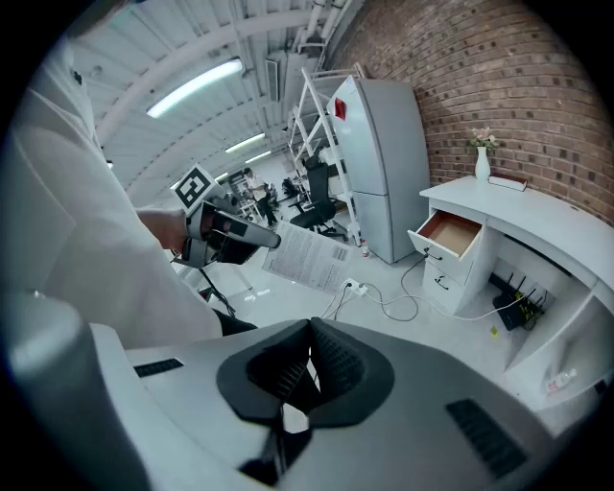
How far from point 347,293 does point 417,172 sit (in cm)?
125.6

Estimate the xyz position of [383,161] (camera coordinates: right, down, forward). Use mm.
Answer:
(561, -613, 911)

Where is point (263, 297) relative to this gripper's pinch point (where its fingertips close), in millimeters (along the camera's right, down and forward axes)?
(-516, 583, 1543)

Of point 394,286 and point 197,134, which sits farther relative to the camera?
point 197,134

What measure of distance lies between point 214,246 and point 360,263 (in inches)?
61.63

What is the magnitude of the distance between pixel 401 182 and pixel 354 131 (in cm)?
55.8

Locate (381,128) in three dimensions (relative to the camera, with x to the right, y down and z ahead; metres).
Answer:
(0.531, -0.836, 0.805)

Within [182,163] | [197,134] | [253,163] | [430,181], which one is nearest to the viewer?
[430,181]

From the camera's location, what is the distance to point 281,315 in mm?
1320

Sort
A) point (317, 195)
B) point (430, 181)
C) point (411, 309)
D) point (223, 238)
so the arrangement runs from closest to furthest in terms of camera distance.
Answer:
point (223, 238) < point (411, 309) < point (430, 181) < point (317, 195)

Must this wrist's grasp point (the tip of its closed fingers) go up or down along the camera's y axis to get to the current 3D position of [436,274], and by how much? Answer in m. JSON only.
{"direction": "down", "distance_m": 0.155}

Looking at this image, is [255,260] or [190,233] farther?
[255,260]

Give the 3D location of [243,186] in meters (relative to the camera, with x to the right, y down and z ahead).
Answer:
(-2.211, -2.029, 4.611)

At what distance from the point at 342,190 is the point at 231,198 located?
1.780 metres

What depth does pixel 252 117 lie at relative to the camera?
2827mm

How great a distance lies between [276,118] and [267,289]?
4461 mm

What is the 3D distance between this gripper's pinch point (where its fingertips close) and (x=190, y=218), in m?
0.204

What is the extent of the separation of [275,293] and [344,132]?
71.21 inches

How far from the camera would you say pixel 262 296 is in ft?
5.492

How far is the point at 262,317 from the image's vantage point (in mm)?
1376

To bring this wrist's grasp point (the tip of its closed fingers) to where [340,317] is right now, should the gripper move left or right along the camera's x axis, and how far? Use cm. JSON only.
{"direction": "right", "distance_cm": 27.8}

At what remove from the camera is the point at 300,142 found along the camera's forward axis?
326.2 centimetres

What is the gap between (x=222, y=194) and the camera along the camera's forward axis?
210mm

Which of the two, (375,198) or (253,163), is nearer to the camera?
(375,198)

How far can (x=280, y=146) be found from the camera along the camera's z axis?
4.382m

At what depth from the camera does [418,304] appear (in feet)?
2.969

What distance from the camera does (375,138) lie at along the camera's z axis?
83.1 cm
